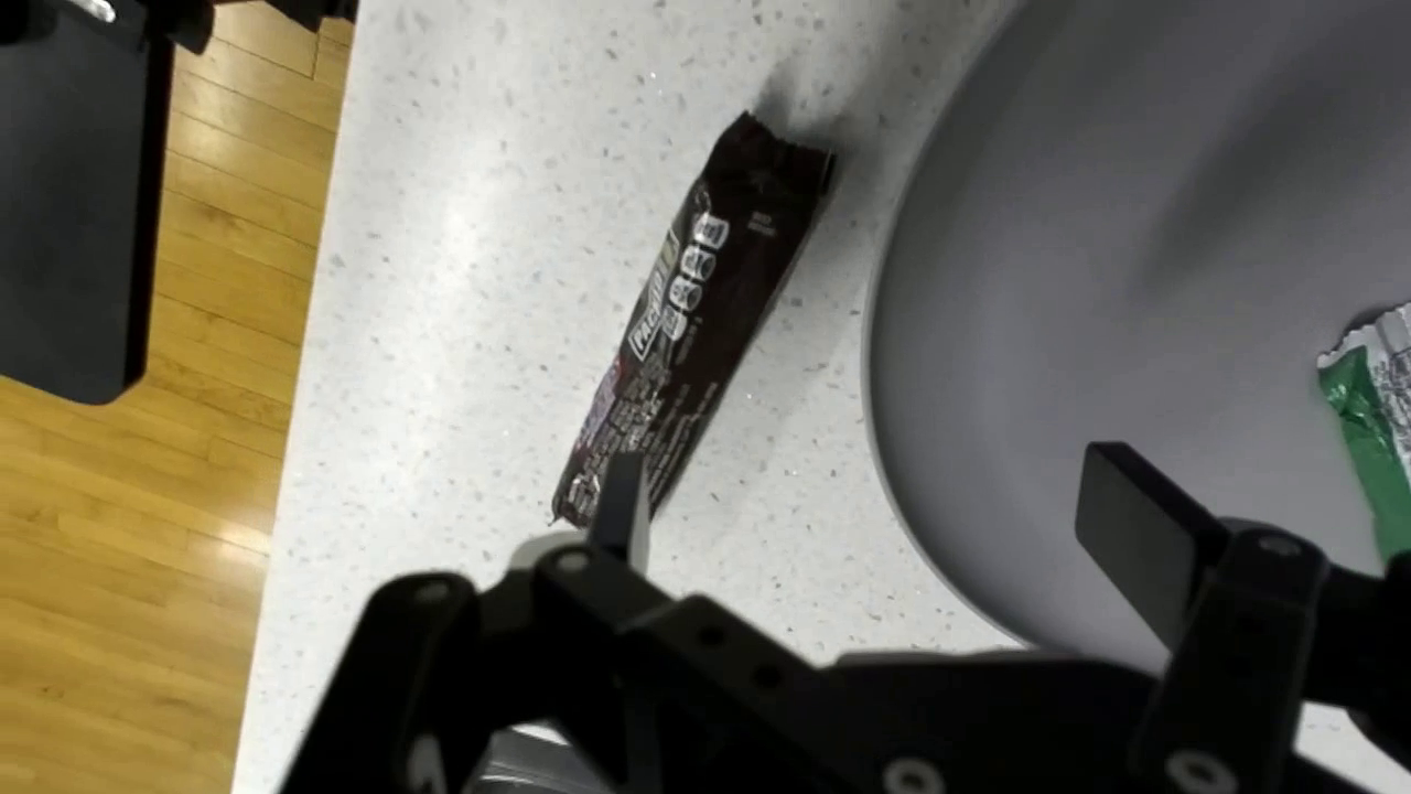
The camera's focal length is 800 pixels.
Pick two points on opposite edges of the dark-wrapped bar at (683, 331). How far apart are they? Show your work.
Actual size ~ 3.3 cm
Edge pixels: (634, 308), (742, 358)
Size in pixels = sqrt((742 - 634)**2 + (358 - 308)**2) = 119 px
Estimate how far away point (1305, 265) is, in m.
0.21
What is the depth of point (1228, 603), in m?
0.09
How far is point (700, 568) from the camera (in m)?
0.28
